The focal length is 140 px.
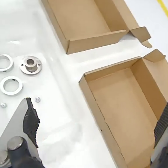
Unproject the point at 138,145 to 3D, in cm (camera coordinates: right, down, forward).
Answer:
(15.9, 19.0, 40.0)

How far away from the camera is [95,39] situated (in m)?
0.440

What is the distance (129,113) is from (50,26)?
377 millimetres

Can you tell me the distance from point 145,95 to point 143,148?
0.173 meters

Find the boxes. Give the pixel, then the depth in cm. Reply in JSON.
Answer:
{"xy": [77, 8], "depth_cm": 53.5}

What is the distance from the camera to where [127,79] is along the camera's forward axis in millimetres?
475

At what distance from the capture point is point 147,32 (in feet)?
1.723

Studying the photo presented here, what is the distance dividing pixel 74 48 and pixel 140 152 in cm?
37.5

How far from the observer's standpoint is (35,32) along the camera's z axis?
0.455m

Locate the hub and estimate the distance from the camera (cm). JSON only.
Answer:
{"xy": [30, 66], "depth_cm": 38.9}

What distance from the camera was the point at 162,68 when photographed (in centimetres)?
59.2

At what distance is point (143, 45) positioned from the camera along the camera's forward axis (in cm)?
55.9

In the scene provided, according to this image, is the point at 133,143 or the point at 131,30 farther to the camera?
the point at 131,30

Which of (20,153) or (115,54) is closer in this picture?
(20,153)

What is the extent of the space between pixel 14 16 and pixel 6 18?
0.023 metres

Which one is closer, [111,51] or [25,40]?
[25,40]

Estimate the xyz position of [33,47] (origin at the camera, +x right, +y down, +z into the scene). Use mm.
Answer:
(-148, -104, 436)

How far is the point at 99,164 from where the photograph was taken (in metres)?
0.360

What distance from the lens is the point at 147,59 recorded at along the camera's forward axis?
48.3 centimetres
